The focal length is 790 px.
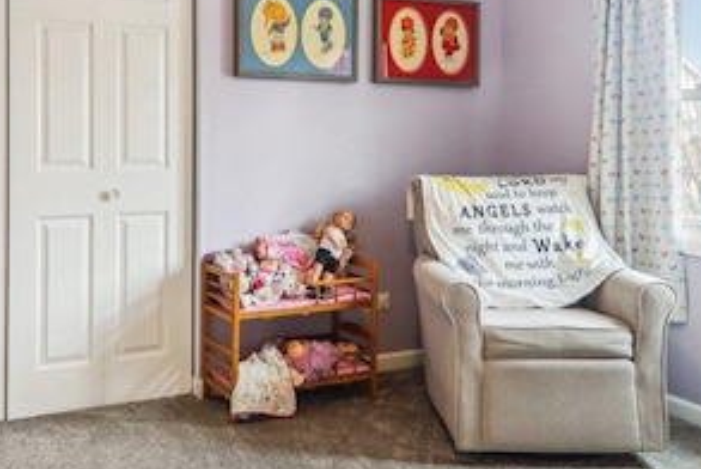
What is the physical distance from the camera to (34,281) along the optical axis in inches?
125

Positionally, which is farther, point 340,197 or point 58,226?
point 340,197

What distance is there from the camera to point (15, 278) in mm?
3120

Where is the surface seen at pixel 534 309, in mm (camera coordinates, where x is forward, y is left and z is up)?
(3219, -714, -286)

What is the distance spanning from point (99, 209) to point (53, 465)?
1.04 m

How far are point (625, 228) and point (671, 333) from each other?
18.8 inches

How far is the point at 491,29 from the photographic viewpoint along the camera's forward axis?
13.8ft

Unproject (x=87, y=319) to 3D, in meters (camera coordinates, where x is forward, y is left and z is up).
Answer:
(3.30, 1.12, -0.36)

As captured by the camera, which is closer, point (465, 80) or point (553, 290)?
point (553, 290)

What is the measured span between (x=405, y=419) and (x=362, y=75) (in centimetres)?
162

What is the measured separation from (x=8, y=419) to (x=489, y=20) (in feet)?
9.97

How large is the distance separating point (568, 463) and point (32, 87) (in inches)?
98.3

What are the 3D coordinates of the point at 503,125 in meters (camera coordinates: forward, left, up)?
(4.28, -0.81, 0.60)

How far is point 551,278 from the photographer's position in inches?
130

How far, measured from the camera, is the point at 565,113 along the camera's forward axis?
3.90 m

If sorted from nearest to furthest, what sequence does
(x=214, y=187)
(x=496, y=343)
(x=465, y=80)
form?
(x=496, y=343)
(x=214, y=187)
(x=465, y=80)

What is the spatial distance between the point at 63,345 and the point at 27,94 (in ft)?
3.47

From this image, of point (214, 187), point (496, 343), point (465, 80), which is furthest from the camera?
point (465, 80)

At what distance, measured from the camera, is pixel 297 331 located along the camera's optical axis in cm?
378

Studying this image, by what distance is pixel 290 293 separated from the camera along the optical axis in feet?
11.3

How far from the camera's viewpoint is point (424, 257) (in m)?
3.44

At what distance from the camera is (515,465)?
9.65 ft

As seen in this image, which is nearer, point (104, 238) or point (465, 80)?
point (104, 238)
